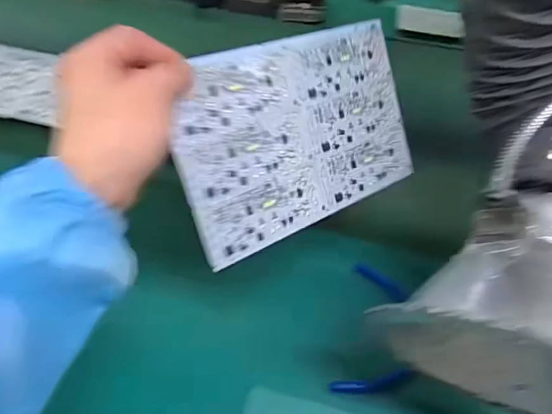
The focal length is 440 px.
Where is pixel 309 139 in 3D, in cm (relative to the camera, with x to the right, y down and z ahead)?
(2.6, -5.2, 33.7)

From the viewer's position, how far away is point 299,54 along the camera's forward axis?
326 millimetres

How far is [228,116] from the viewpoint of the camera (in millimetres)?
298

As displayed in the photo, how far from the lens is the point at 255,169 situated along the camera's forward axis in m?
0.312

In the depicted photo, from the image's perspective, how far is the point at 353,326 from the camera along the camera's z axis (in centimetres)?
37.8

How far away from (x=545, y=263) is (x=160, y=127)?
236 mm

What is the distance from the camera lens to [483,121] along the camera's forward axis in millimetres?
366

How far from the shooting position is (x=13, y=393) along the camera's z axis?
0.713 feet

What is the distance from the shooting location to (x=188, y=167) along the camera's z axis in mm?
283

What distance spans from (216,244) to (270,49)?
0.474 ft

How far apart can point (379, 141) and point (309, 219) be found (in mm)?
97

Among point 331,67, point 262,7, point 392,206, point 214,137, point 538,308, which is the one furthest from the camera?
point 262,7

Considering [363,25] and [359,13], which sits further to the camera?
[359,13]

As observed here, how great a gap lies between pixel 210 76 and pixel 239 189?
0.077m

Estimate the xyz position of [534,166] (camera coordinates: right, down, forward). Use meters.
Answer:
(0.178, -0.028, 0.303)

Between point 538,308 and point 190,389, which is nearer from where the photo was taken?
point 538,308

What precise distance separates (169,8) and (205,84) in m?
0.523

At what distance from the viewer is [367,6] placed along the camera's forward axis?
0.766 metres

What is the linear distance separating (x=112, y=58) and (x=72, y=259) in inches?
4.25

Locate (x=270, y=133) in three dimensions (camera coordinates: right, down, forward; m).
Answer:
(-0.004, -0.053, 0.317)

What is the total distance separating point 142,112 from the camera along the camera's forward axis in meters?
0.234

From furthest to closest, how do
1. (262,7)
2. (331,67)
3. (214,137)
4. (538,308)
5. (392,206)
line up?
(262,7), (392,206), (331,67), (214,137), (538,308)

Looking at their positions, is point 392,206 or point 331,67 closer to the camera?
point 331,67
